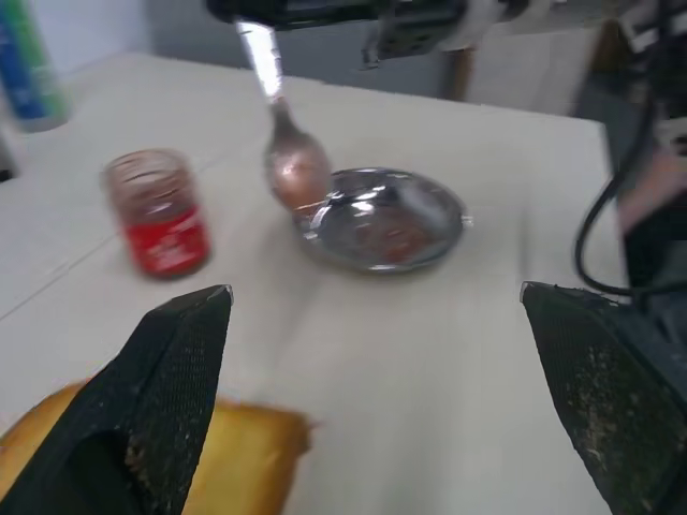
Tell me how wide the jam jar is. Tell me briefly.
Maybe 5.1 cm.
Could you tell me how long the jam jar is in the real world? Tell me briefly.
8.8 cm end to end.
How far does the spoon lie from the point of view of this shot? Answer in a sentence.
The spoon sits about 19.2 cm away.
